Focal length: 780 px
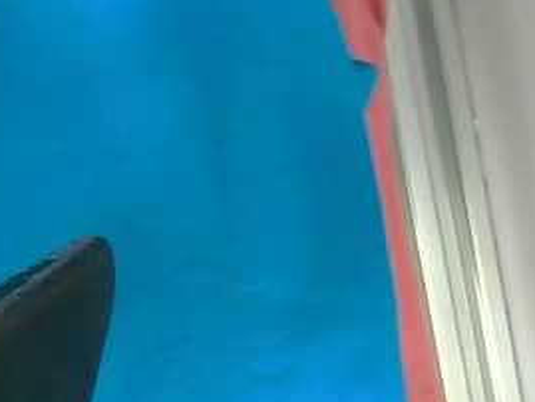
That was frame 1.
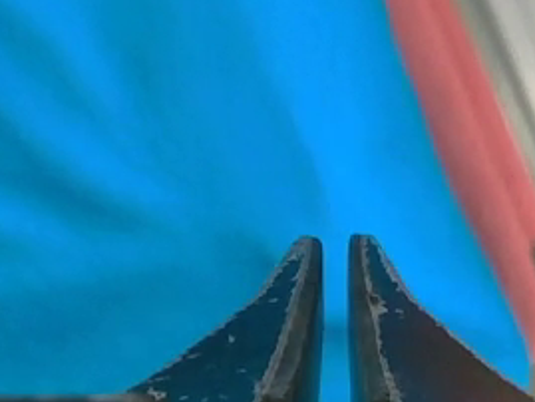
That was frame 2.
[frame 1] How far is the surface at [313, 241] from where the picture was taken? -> 0.203 m.
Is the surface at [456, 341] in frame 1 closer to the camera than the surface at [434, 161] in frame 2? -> No.
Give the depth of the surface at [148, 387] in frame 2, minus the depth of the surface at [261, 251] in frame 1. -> -0.115 m.
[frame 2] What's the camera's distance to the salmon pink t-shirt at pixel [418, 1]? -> 0.197 m.
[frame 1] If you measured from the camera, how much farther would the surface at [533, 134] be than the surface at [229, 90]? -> 0.071 m.
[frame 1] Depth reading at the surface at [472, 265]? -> 0.298 m.
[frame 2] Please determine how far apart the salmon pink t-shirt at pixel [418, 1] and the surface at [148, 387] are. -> 0.143 m.
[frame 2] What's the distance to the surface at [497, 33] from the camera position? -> 0.228 m.
